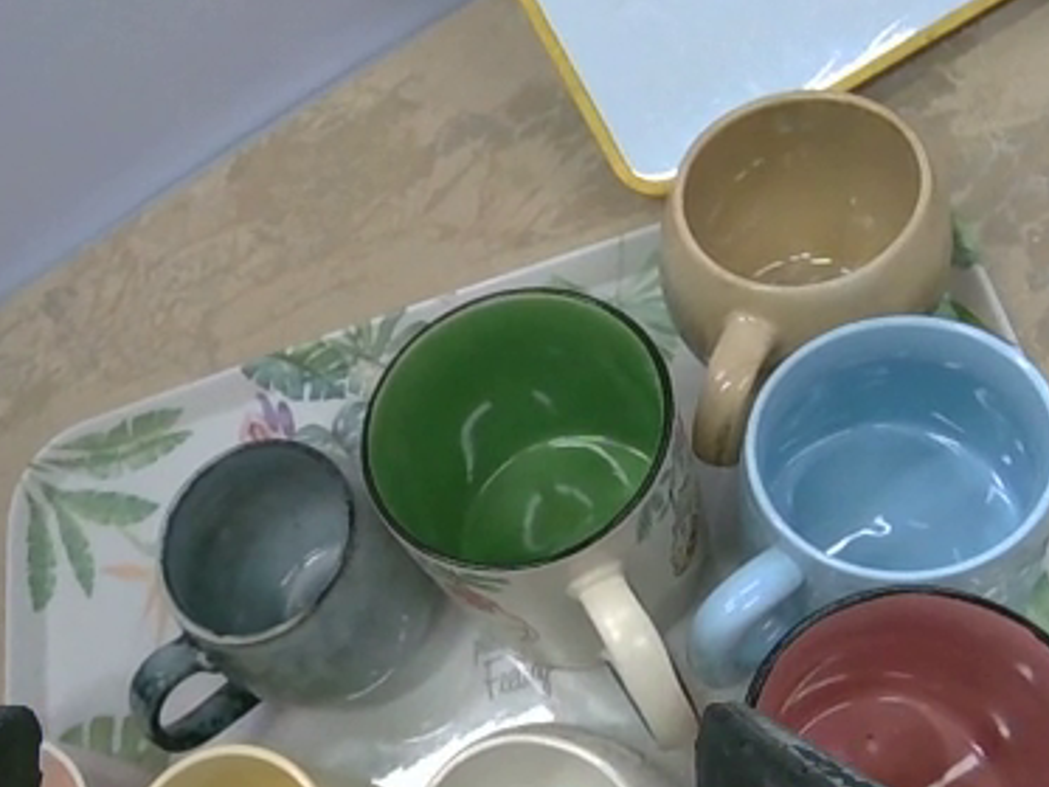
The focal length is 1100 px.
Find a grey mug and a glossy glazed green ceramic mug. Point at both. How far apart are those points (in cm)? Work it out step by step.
Grey mug: pixel (251, 515), depth ~ 43.5 cm
Glossy glazed green ceramic mug: pixel (527, 459), depth ~ 43.5 cm
Difference in the image plane ~ 11.2 cm
Depth difference = 43.5 - 43.5 = 0.0 cm
Distance = sqrt(difference in the image plane**2 + depth difference**2) = sqrt(11.2**2 + 0.0**2) = 11.2 cm
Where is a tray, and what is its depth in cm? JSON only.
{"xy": [82, 591], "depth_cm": 52.6}
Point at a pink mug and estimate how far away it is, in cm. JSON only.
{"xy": [926, 690], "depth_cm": 32.4}
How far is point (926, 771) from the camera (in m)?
0.344
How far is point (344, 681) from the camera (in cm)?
41.0
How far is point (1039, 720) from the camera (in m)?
0.287
